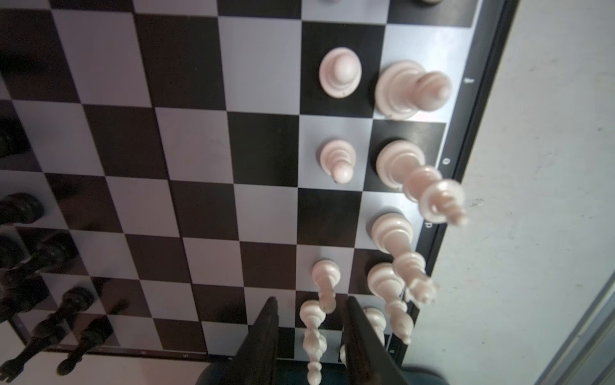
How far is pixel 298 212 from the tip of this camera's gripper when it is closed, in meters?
0.044

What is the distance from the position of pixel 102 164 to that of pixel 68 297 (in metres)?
0.093

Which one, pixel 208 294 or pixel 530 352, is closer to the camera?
pixel 208 294

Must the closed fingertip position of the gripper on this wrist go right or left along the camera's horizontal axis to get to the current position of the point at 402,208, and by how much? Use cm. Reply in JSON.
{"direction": "right", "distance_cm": 4.8}

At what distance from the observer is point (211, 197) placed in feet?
0.359

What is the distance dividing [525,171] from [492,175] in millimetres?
17

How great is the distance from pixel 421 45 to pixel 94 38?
0.129m

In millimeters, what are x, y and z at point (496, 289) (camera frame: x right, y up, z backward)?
(129, -63, -147)

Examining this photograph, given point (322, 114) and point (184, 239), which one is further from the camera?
point (184, 239)

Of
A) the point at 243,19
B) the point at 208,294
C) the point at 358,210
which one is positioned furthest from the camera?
the point at 208,294

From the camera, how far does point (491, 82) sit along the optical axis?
0.087m

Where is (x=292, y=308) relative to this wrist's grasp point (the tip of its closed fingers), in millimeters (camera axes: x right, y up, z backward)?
(-9, -19, -43)

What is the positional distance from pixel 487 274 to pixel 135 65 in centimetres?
22.2

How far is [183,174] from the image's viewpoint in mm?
106

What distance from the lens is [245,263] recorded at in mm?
125

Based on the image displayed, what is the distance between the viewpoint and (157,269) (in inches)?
5.09

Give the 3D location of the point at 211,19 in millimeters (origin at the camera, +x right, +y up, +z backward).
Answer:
(-37, 61, -82)

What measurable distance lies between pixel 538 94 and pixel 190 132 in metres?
0.164

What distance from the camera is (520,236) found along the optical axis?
13.1cm

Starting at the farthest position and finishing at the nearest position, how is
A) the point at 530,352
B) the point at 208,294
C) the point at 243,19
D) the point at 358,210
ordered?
the point at 530,352
the point at 208,294
the point at 358,210
the point at 243,19

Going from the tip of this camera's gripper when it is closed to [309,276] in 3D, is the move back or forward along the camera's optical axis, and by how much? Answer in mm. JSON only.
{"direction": "forward", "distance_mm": 32}

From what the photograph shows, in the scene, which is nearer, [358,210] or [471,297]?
[358,210]

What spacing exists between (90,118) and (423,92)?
0.136 meters

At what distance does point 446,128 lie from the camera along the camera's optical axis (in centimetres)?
9.3

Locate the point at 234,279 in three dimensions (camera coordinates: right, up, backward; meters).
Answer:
(-0.045, -0.050, -0.129)

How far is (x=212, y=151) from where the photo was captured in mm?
101

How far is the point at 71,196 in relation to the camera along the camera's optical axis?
4.43 inches
